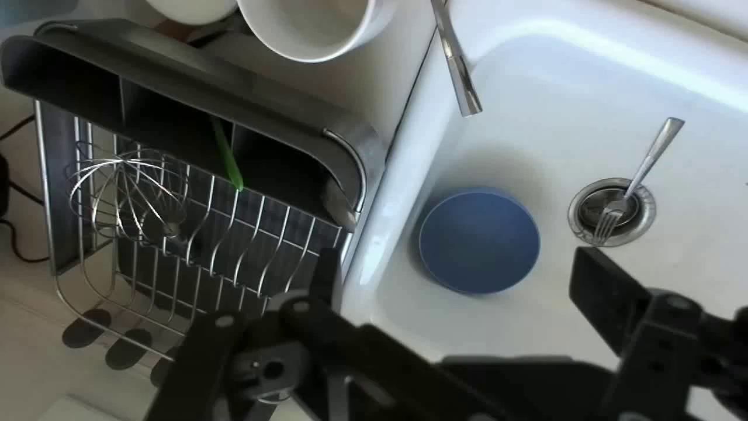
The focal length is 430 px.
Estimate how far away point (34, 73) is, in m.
0.370
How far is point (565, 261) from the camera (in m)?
0.665
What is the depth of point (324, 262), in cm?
14.2
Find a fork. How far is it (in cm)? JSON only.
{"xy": [646, 161], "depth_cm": 57.3}
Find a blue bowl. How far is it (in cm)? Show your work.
Position in the image: (479, 242)
Edges: (414, 241), (540, 241)
Size in pixels = 540 − 414 = 126 px
Actual size ≈ 17.5 cm
Distance from the camera = focal length × actual size / size in pixels = 430 × 17.5 / 126 = 59.7 cm
